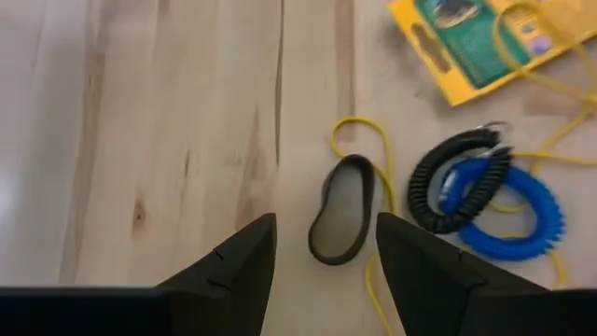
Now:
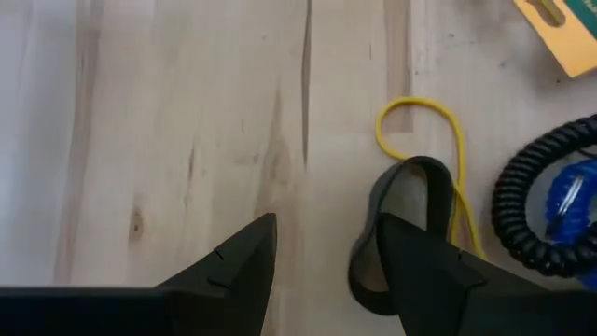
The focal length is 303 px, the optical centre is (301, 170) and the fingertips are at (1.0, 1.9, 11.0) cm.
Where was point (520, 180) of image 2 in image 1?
[424, 174]
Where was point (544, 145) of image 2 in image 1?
[439, 151]
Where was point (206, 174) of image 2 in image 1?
[199, 173]
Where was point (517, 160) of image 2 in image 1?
[423, 161]
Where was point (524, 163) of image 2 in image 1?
[428, 163]
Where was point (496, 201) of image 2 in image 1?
[410, 187]
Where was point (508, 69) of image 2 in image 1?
[420, 99]
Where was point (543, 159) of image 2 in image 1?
[438, 160]
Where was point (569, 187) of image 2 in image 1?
[452, 177]
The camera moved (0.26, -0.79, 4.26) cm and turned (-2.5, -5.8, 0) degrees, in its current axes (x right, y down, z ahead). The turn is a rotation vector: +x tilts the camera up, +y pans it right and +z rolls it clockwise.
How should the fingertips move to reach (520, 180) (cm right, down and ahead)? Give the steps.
In image 1: (424, 174)
Lens distortion: small
Without the rotation = (424, 174) rotated by (2.5, 5.8, 0) degrees = (461, 161)
Shift in x = 461 - 520 = -59 px
Pixels from centre = 461 - 301 = 160 px
Depth = (focal length × move right - pixels from centre × move ahead) / shift = (303 × 0.26 - 160 × 4.26) / (-59) = (78.78 - 681.6) / (-59) = -602.82 / (-59) = 10.2 cm
Right of the camera = (x - centre x) × depth / focal length = (520 - 301) × 10.2 / 303 = 7.4 cm
Down from the camera = (y - centre y) × depth / focal length = (180 - 170) × 10.2 / 303 = 0.3 cm
Offset = (right, down, depth) - fingertips = (7.4, 0.3, 10.2) - (1.0, 1.9, 11.0) = (6.4, -1.6, -0.8) cm
Is that point where the fingertips would close? no
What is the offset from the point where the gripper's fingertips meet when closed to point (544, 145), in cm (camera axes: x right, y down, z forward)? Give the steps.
In image 1: (439, 151)
Lens distortion: small
Without the rotation = (439, 151) rotated by (2.5, 5.8, 0) degrees = (479, 136)
Shift in x = 479 - 544 = -65 px
Pixels from centre = 479 - 301 = 178 px
Depth = (focal length × move right - pixels from centre × move ahead) / shift = (303 × 0.26 - 178 × 4.26) / (-65) = (78.78 - 758.28) / (-65) = -679.5 / (-65) = 10.5 cm
Right of the camera ≈ 8.6 cm
Down from the camera ≈ -0.9 cm
Offset = (right, down, depth) - fingertips = (8.6, -0.9, 10.5) - (1.0, 1.9, 11.0) = (7.6, -2.8, -0.5) cm
Is that point where the fingertips would close? no
